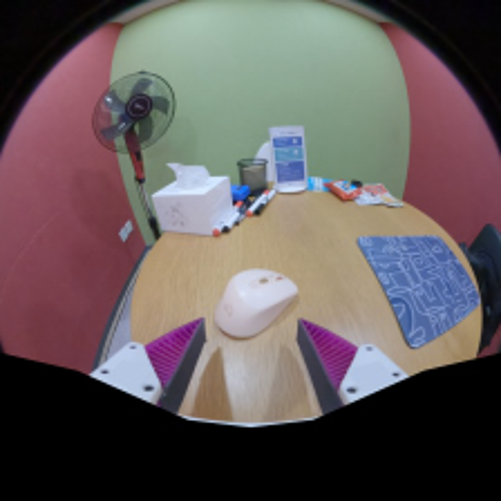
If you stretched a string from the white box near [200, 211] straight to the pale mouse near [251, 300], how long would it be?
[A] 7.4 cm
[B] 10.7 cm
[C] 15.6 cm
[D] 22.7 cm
D

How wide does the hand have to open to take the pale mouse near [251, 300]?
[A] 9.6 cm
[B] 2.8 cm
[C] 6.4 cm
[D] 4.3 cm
A

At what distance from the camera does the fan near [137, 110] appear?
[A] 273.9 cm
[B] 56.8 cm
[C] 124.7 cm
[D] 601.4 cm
B

